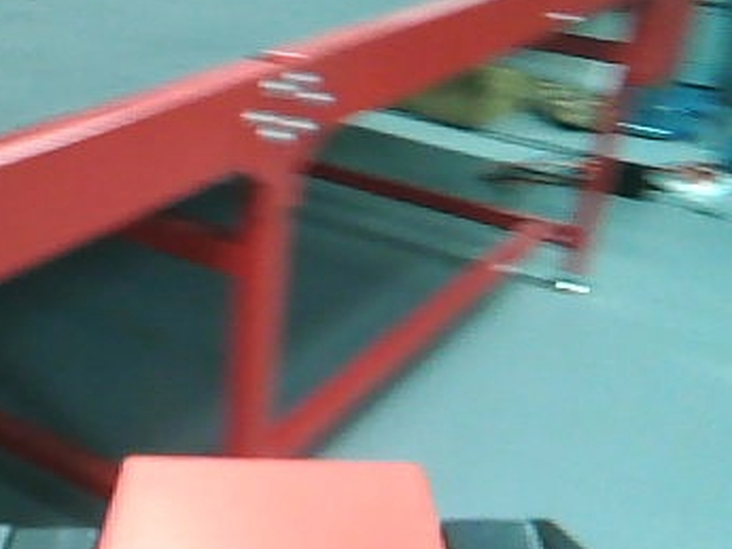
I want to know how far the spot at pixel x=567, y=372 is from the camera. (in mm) The spot at pixel x=567, y=372 has a depth from the camera of 2128 mm.
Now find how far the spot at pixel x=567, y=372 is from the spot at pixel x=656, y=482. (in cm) The spot at pixel x=567, y=372 lies at a distance from the spot at pixel x=656, y=482 of about 36.0 cm.
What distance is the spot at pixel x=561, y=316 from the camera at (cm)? Relative to the camera, the spot at pixel x=561, y=316 sits at a depth of 235.0 cm.
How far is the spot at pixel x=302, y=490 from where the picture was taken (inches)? The distance from the camera to the spot at pixel x=302, y=490 is 4.5 in.
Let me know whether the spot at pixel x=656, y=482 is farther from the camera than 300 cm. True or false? false
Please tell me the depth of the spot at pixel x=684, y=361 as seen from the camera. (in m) The range from the camera to the spot at pixel x=684, y=361 is 2.214 m.
